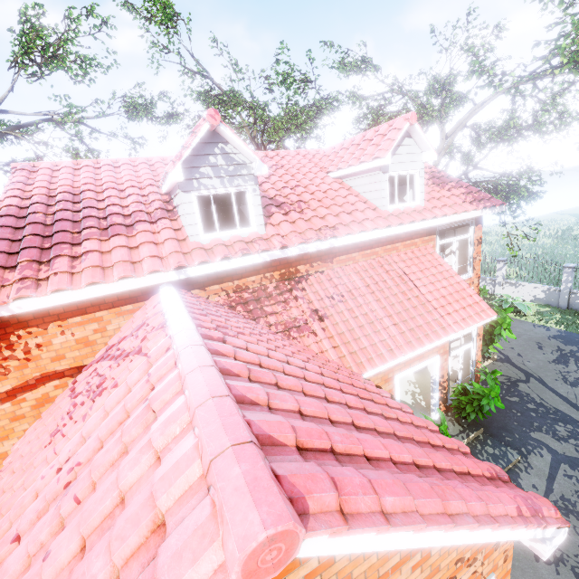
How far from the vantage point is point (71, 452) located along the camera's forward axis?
352cm

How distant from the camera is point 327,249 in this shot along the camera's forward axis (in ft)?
28.4

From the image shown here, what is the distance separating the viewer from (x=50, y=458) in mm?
3859

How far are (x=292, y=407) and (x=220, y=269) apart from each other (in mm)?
4529

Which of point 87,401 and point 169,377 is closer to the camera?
point 169,377

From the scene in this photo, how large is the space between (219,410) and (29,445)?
5.36 metres

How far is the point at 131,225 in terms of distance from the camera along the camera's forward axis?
724cm

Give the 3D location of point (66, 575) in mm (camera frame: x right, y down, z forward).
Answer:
(-1586, 2036, 2059)

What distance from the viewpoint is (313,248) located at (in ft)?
25.3

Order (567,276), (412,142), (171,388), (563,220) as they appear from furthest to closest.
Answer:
(563,220) > (567,276) > (412,142) > (171,388)

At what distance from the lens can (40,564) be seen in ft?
7.36

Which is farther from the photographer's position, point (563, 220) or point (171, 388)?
point (563, 220)

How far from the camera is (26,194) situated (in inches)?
303

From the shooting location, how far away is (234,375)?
3.05 m

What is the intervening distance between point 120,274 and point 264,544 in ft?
18.9

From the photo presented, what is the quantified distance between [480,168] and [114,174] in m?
16.4

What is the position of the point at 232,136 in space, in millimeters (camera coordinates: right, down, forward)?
(-1276, -3462, 6535)

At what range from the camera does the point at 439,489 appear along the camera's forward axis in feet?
7.98

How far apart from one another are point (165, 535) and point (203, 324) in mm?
2953

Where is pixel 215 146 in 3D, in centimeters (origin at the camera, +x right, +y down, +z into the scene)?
(-171, -333, 673)

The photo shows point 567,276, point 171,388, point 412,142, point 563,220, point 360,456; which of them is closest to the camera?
point 360,456

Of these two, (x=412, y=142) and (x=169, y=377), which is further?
(x=412, y=142)

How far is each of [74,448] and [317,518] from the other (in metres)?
3.48
